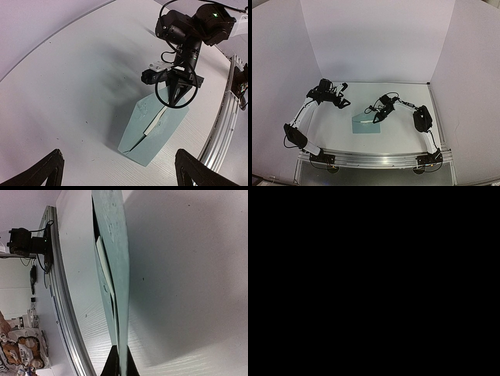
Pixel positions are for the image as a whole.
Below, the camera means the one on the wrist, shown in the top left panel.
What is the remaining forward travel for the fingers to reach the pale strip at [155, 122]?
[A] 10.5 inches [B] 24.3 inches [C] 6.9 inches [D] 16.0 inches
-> C
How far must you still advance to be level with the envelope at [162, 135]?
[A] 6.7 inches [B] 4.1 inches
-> A
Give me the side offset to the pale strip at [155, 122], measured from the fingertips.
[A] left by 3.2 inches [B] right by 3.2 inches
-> B
